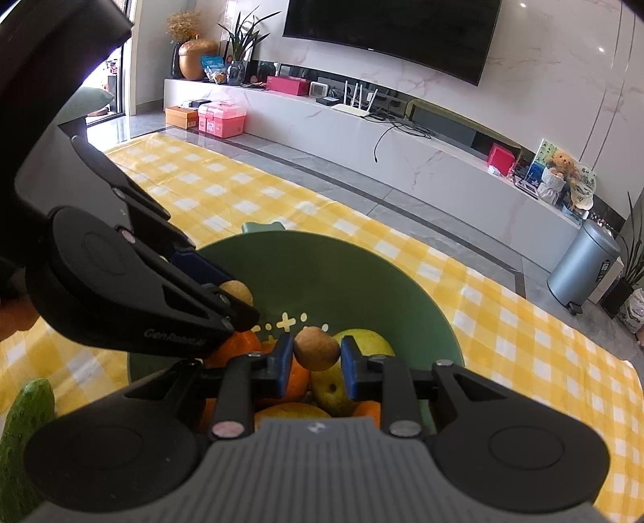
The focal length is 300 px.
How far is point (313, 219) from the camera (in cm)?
38.7
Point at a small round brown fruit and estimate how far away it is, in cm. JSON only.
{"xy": [316, 351], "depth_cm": 13.8}
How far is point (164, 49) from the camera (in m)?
1.749
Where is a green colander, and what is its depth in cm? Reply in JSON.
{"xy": [302, 278], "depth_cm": 23.9}
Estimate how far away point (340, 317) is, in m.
0.247
